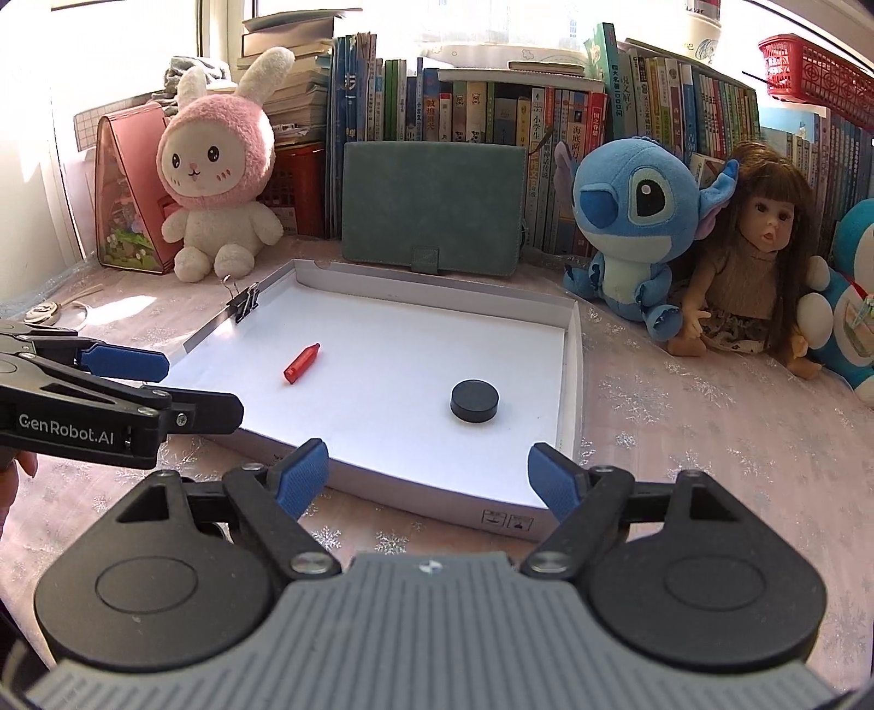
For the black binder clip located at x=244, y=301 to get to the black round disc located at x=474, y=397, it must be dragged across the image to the right.
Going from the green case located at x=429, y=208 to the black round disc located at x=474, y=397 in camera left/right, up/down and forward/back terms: 3.2 cm right, 19.3 cm down and 16.2 cm back.
